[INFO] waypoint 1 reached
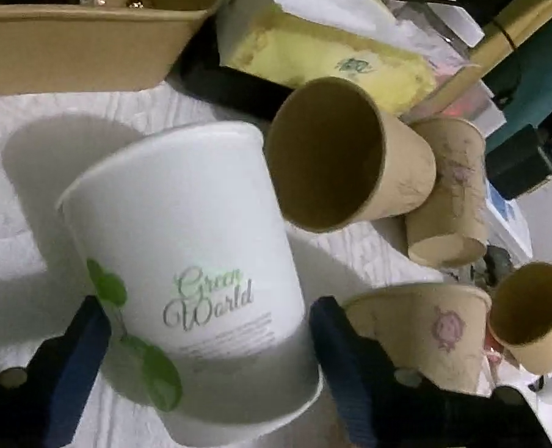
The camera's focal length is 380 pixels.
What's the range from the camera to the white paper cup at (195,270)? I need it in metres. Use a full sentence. The picture puts the white paper cup at (195,270) at a depth of 0.088 metres.
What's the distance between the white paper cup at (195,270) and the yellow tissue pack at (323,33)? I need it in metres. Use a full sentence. The actual distance between the white paper cup at (195,270) and the yellow tissue pack at (323,33) is close to 0.131 metres.
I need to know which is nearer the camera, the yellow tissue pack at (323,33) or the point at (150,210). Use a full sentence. Measured from the camera, the closer of the yellow tissue pack at (323,33) and the point at (150,210) is the point at (150,210).
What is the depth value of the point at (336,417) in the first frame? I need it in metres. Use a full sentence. The distance between the lens and the point at (336,417) in the first frame is 0.162 metres.
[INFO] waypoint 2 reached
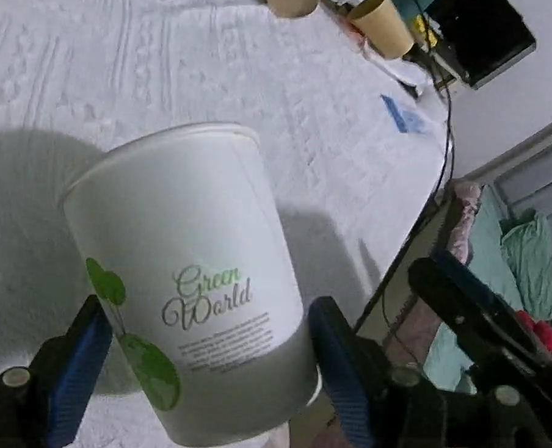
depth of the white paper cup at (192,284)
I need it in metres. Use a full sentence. In camera coordinates, the white paper cup at (192,284) has a depth of 0.084 metres.
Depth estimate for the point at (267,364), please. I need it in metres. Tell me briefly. The camera depth at the point at (267,364) is 0.091 metres.
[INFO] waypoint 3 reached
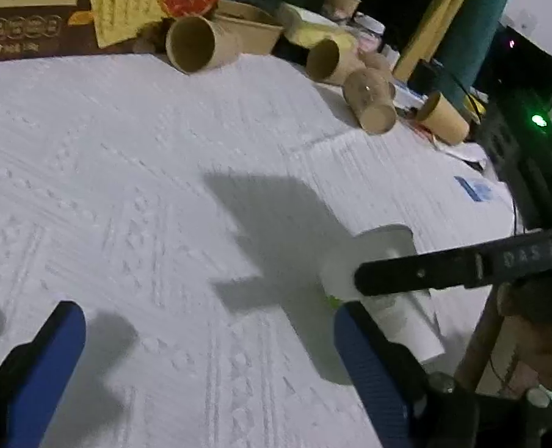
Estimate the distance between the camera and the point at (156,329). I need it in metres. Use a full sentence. From the look of it, the point at (156,329) is 0.190 metres from the camera.
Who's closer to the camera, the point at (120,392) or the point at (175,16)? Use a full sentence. Comparing the point at (120,392) and the point at (175,16), the smaller distance from the camera belongs to the point at (120,392).
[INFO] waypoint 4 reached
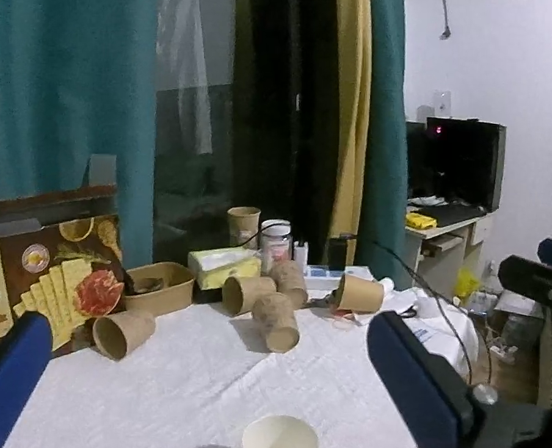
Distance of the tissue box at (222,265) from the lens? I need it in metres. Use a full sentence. The tissue box at (222,265) lies at roughly 0.706 metres from the camera.
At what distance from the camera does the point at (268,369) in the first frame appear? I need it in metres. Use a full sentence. Seen from the camera, the point at (268,369) in the first frame lies at a depth of 0.094 metres.
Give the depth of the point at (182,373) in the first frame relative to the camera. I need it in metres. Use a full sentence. The point at (182,373) in the first frame has a depth from the camera of 0.089 metres.
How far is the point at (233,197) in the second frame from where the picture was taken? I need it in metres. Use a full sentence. The depth of the point at (233,197) in the second frame is 0.091 metres.
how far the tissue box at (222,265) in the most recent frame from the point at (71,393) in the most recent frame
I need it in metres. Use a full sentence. Taking depth into account, the tissue box at (222,265) in the most recent frame and the point at (71,393) in the most recent frame are 0.368 metres apart.
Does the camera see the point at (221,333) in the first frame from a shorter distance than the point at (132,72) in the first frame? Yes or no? Yes
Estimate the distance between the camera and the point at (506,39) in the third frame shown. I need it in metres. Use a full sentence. The range from the camera to the point at (506,39) in the third frame shown is 1.533 metres.
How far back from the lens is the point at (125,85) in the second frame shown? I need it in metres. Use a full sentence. The camera sees the point at (125,85) in the second frame shown at a depth of 0.186 metres.
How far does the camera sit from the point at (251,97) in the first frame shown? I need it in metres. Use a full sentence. The point at (251,97) in the first frame shown lies at roughly 0.202 metres from the camera.
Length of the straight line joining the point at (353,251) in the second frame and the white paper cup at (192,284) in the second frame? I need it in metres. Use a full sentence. From the point at (353,251) in the second frame to the white paper cup at (192,284) in the second frame it is 0.199 metres.
